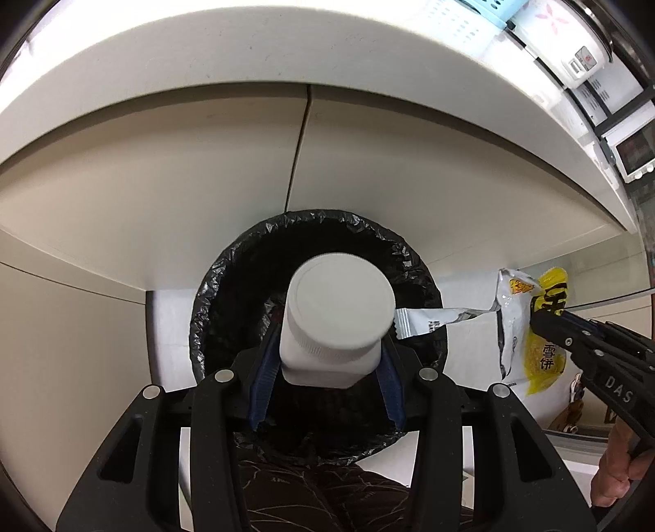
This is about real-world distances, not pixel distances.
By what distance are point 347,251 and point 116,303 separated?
1.965ft

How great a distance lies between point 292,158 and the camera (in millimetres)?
172

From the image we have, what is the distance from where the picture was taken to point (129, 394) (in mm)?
456

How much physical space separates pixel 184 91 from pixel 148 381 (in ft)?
2.70

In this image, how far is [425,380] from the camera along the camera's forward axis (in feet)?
0.23

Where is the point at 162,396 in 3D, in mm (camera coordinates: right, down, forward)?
(-52, 41, 61)

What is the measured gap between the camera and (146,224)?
0.761 ft

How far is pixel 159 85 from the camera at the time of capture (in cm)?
6.7

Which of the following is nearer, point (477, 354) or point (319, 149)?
point (319, 149)

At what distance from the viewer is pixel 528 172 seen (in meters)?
0.18

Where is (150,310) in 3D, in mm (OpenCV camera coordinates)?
(-601, 143, 712)

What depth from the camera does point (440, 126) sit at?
0.452ft

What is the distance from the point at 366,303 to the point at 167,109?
0.473 ft

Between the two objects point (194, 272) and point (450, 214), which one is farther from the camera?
point (194, 272)

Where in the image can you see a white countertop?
(246, 49)

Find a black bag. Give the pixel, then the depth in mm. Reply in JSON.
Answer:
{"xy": [221, 287], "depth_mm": 222}

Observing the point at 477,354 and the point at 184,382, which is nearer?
the point at 184,382

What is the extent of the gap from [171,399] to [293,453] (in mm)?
202

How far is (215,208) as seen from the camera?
9.11 inches

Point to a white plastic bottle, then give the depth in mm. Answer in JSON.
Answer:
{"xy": [336, 319], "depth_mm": 74}

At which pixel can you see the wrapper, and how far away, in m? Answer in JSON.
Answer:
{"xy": [525, 328], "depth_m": 0.129}
